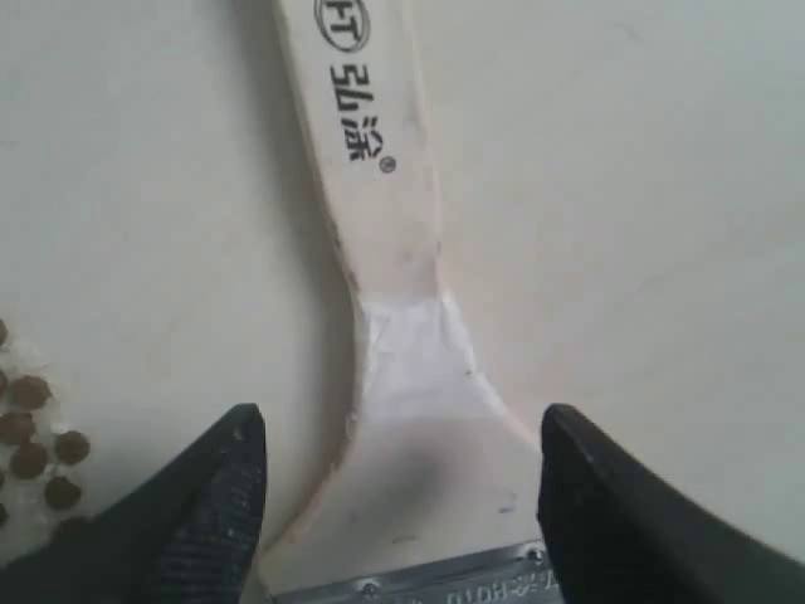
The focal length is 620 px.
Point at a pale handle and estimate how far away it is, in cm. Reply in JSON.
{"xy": [350, 55], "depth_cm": 12.1}
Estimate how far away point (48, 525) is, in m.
0.152
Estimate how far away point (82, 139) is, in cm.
13.2
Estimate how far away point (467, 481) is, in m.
0.147
